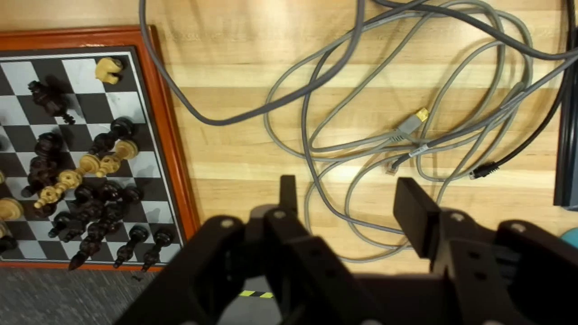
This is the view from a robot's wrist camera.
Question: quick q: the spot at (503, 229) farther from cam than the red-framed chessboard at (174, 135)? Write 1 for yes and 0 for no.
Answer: 0

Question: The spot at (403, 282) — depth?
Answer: 9.2 centimetres

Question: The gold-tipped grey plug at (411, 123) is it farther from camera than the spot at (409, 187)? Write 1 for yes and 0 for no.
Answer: 1

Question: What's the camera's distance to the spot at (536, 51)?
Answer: 33.4 centimetres

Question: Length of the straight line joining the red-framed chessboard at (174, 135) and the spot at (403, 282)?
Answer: 37.6 centimetres

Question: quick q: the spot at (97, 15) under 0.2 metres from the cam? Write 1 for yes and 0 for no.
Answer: 0

